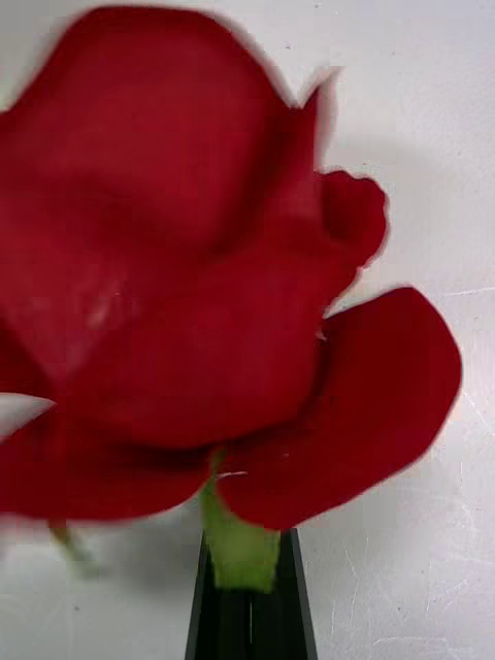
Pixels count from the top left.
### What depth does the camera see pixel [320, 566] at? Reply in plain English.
Pixel [320, 566] sits 10.2 centimetres from the camera.

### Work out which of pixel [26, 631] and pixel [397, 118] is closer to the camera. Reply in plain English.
Of pixel [26, 631] and pixel [397, 118], nearest the camera position is pixel [26, 631].

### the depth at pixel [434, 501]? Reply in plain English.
Relative to the camera, pixel [434, 501] sits at a depth of 10.5 centimetres.

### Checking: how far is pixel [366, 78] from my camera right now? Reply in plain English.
From where the picture was taken, pixel [366, 78] is about 12.1 centimetres away.

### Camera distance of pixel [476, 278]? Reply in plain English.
The camera is separated from pixel [476, 278] by 11.4 centimetres.

